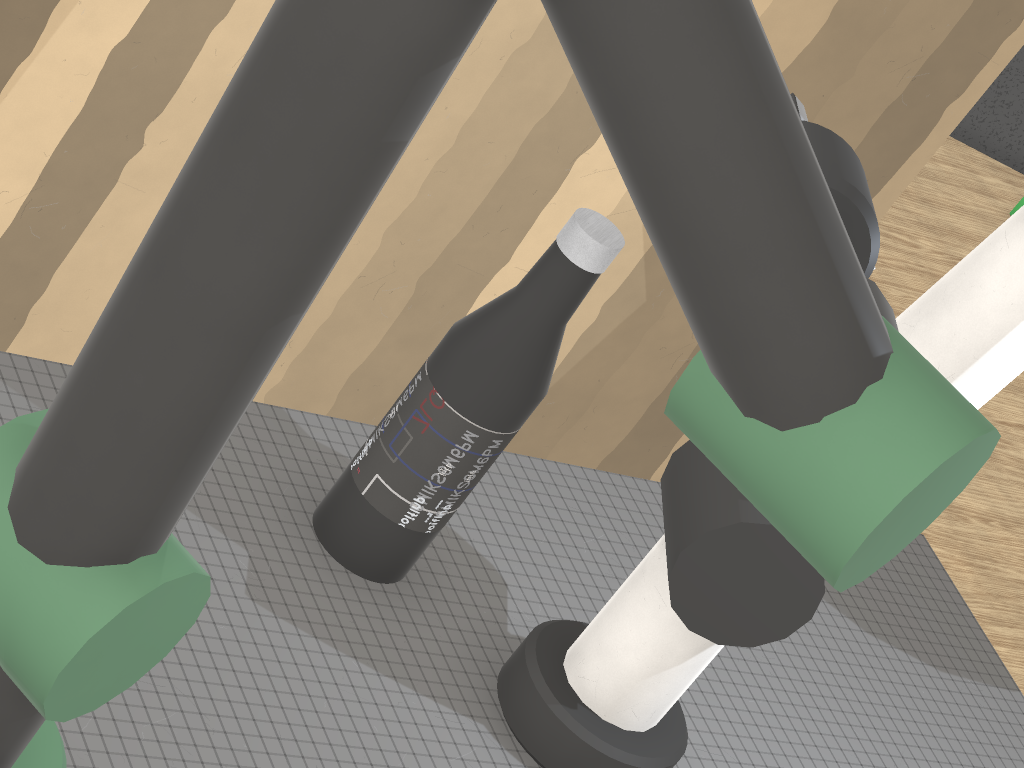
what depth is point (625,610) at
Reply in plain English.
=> 1.55 m.
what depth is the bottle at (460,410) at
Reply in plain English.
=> 1.54 m.
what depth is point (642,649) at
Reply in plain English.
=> 1.54 m.
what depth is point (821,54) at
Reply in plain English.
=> 1.96 m.
